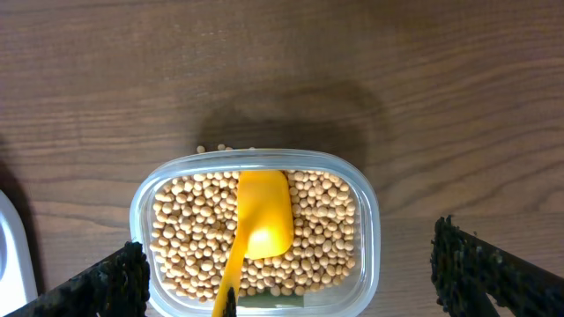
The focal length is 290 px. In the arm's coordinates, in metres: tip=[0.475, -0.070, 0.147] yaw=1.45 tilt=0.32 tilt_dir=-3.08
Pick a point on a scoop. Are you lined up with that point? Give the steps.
Scoop: pixel (264, 216)
Spot straight below the gripper: (288, 190)
Gap right in the picture ≈ -0.014 m
Gap up in the picture ≈ -0.012 m
Picture right, in the arm's axes = (cos(yaw), sin(yaw)) = (cos(1.45), sin(1.45)) = (0.121, 0.993)
Picture up, in the arm's axes = (-sin(yaw), cos(yaw)) = (-0.993, 0.121)
Move = gap right · picture right + gap up · picture up = -0.014 · (0.121, 0.993) + (-0.012) · (-0.993, 0.121) = (0.010, -0.015) m
Goal = tip + move = (0.475, -0.070) + (0.010, -0.015) = (0.485, -0.085) m
Length of the move = √(0.010² + (-0.015)²) = 0.018 m
Lined up (within 0.02 m)? 0.018 < 0.02, so yes
